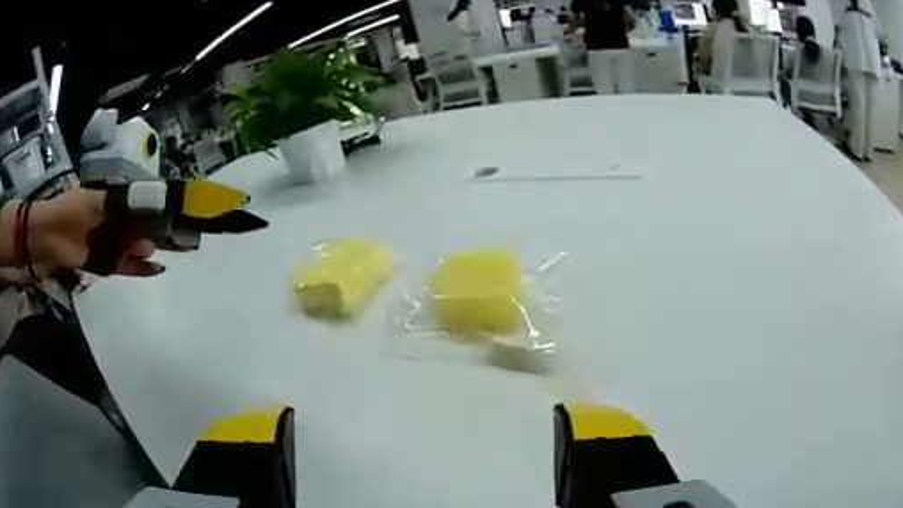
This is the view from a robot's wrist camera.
Can the hand, opened 5 cm, get around the rectangular block at (342, 274)?

no

What's the as-the-crow-flies distance from the potted plant at (308, 111) to the rectangular block at (342, 274)? Measure in centimeters.

approx. 54.3 cm

Which one is more distant from the lens: the potted plant or the wrapped block at (477, 292)?

the potted plant

The rectangular block at (342, 274) is how far from the camera? Measure in centimeters.

approx. 37.1 cm

